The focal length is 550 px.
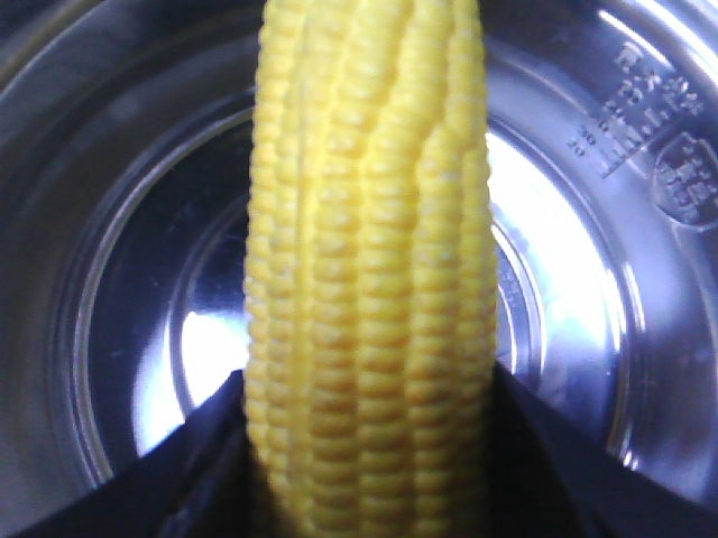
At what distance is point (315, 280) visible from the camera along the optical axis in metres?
0.09

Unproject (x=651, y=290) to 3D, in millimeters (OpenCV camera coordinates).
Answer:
(90, 11, 169)

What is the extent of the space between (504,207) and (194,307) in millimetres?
111

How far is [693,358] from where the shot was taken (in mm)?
156

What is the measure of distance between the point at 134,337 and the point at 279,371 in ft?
0.34

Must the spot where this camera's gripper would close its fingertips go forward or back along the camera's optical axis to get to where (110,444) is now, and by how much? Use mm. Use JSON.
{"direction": "forward", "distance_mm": 46}

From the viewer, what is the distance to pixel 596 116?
16.9 centimetres

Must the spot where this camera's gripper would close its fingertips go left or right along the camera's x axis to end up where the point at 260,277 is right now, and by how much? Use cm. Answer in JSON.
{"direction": "left", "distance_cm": 1.9}

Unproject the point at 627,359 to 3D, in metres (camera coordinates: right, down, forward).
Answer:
(0.085, 0.032, 0.174)

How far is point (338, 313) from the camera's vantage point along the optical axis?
84mm

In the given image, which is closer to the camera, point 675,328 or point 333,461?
point 333,461

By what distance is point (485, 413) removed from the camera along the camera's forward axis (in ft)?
0.30

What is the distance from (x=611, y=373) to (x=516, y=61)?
0.10 meters

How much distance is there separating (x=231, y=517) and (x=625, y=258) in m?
0.15

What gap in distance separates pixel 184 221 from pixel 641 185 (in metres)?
0.14

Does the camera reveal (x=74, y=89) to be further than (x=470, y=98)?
Yes

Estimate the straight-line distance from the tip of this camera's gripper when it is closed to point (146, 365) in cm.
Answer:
9.1

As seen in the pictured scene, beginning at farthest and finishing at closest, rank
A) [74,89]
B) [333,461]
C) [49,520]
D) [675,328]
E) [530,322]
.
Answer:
[530,322]
[675,328]
[74,89]
[333,461]
[49,520]

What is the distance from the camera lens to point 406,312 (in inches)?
3.35

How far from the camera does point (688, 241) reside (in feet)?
0.52

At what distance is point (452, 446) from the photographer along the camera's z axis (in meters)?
0.09

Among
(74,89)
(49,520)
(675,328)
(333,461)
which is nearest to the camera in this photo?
(49,520)

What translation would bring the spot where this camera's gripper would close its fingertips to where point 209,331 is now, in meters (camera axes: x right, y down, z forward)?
(-0.052, -0.007, 0.068)

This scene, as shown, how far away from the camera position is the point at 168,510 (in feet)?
0.21

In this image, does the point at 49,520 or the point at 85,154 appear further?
the point at 85,154

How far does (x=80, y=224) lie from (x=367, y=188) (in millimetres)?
110

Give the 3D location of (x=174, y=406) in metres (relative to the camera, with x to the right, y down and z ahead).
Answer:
(-0.058, 0.048, 0.177)
